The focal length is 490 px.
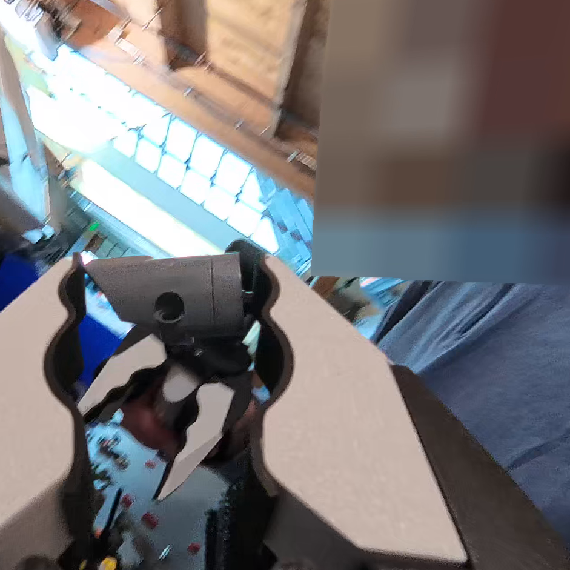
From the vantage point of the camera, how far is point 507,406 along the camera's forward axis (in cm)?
34.2

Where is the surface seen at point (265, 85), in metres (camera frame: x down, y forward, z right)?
(-1.814, 4.688, -0.258)

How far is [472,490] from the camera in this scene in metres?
0.076

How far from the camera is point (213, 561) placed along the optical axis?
19.2 centimetres

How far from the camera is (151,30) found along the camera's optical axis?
418.9 centimetres

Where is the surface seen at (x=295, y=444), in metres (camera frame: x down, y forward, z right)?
(0.025, 0.077, 0.001)

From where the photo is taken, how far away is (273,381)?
10.5 centimetres

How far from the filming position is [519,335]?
0.373m

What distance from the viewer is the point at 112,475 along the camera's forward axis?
47.7cm

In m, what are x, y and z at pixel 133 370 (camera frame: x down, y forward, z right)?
(0.062, 0.326, -0.109)

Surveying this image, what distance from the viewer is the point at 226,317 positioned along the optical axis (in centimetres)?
13.0

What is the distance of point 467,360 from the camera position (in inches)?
15.54
